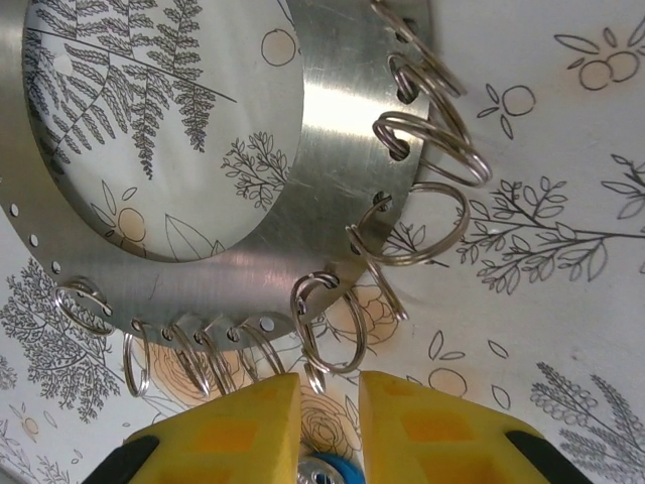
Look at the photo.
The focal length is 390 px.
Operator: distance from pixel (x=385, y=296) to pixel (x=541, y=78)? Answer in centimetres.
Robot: 5.5 centimetres.
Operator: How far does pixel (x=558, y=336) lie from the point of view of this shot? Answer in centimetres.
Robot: 8.2 centimetres.
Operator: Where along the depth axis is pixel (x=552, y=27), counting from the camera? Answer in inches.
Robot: 2.8 inches.
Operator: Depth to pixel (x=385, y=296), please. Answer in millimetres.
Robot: 94 millimetres.
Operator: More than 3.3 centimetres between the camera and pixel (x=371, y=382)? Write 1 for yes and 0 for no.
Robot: 1
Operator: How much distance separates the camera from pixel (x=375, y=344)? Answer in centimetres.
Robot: 9.8 centimetres.
